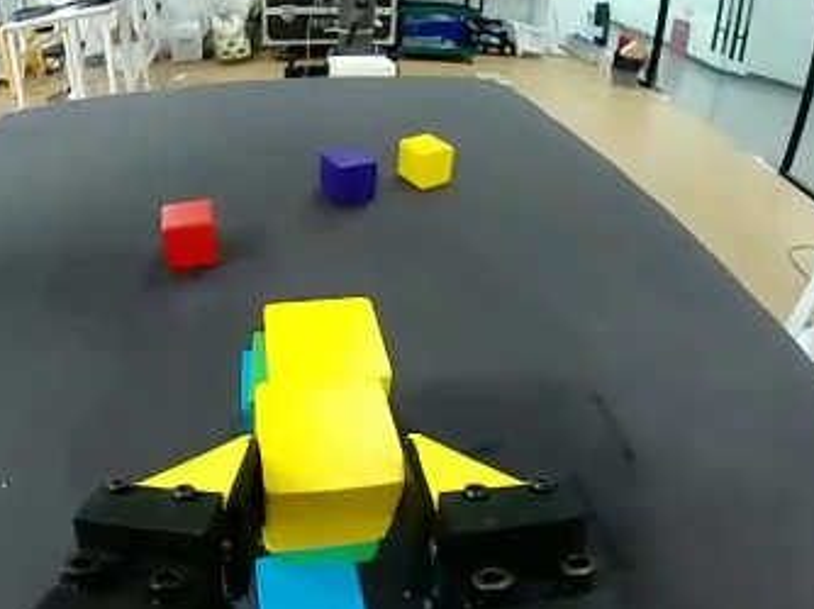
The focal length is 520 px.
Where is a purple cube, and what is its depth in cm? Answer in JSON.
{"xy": [347, 164], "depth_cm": 35.3}
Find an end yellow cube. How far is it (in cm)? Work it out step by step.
Location: (315, 339)
Endpoints: (266, 344), (383, 344)
Apparent span = 383 - 266 = 117 px
True span: about 3.0 cm
Distance from the camera = focal length * true span / apparent span = 520 * 3.0 / 117 = 13.3 cm
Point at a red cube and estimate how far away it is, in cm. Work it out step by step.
Location: (191, 237)
Endpoints: (185, 204), (194, 269)
Apparent span = sqrt((194 - 185)^2 + (269 - 204)^2) = 66 px
True span: about 3.9 cm
Distance from the camera = focal length * true span / apparent span = 520 * 3.9 / 66 = 30.7 cm
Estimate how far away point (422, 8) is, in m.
3.791
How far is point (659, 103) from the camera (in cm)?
341.7
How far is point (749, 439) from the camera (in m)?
0.192
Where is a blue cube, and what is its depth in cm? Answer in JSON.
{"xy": [310, 602], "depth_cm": 12.2}
